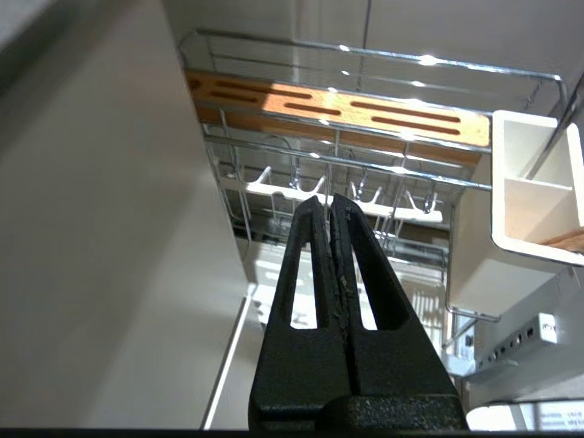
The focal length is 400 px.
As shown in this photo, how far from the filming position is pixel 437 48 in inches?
21.17

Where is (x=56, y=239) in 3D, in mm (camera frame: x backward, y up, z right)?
(-145, -8, -88)

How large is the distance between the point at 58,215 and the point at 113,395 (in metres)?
0.110

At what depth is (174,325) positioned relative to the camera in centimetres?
26.9

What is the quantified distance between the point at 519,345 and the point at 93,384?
570 mm

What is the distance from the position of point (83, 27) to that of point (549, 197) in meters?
0.400

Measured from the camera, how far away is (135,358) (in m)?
0.221

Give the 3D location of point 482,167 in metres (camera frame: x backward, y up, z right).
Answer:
(-0.409, 0.053, 0.197)

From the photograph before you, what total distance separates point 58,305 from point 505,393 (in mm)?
675

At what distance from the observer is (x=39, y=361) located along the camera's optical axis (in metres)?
0.145

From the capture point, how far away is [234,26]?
1.699 feet

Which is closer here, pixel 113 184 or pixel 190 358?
pixel 113 184

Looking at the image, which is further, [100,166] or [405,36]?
[405,36]

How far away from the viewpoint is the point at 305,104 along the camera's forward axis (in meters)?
0.435

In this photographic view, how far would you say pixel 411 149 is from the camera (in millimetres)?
421

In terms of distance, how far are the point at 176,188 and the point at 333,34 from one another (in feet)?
1.379

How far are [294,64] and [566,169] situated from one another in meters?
0.366

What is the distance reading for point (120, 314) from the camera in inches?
7.74

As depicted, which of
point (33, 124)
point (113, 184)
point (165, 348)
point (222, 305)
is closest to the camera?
point (33, 124)

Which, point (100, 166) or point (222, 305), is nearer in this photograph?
point (100, 166)

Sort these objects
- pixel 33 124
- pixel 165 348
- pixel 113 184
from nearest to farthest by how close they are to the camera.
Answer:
pixel 33 124 < pixel 113 184 < pixel 165 348

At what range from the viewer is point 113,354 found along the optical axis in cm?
19.5

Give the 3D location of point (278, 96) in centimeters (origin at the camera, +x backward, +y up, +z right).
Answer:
(-44.2, 13.7, -1.6)
